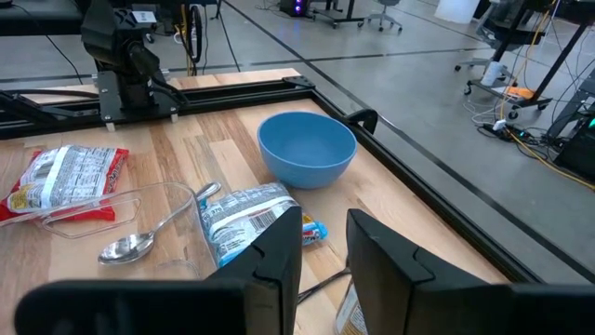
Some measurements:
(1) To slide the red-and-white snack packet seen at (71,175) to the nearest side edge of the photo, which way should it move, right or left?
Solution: left
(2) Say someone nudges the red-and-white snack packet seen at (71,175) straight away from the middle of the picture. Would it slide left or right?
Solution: left
